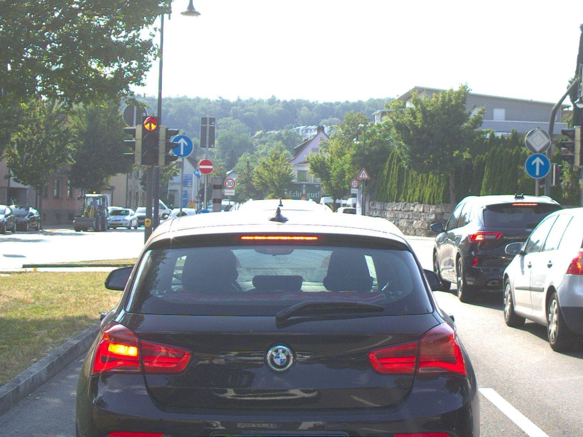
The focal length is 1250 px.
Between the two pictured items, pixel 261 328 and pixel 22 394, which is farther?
pixel 22 394

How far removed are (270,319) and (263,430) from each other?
0.46m

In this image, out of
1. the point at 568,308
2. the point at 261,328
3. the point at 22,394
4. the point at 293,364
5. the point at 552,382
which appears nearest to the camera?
the point at 293,364

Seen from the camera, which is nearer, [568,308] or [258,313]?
[258,313]

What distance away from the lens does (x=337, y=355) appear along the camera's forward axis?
16.0ft

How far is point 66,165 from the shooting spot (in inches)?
3120

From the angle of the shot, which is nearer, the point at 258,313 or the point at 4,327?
the point at 258,313

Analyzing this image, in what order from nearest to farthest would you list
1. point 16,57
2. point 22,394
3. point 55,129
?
point 22,394
point 16,57
point 55,129

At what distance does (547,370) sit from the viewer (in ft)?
37.7

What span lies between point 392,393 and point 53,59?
12.3m

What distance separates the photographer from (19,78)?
16311mm

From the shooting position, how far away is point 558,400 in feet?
31.6

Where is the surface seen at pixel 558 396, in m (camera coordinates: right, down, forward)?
(2.10, 1.39, 9.85)

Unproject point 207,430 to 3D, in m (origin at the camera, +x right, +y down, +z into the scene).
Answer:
(-0.32, 0.81, 4.78)

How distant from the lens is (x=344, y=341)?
495cm

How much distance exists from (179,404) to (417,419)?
0.94 metres

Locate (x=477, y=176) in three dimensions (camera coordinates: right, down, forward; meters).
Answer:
(9.61, -2.18, 64.78)

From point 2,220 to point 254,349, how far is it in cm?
6230

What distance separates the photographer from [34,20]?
15.4 m

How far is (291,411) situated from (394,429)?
0.40 m

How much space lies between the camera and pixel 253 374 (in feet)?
15.9

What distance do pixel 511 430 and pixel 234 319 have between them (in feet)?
12.9

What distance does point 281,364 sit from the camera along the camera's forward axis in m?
4.86
